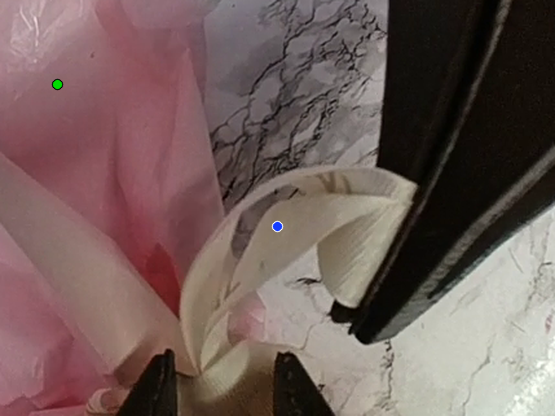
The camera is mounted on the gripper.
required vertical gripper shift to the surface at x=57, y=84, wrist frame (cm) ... 3 up
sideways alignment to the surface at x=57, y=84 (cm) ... 8 left
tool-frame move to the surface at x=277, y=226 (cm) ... 1 right, 4 up and 0 forward
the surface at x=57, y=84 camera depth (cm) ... 20
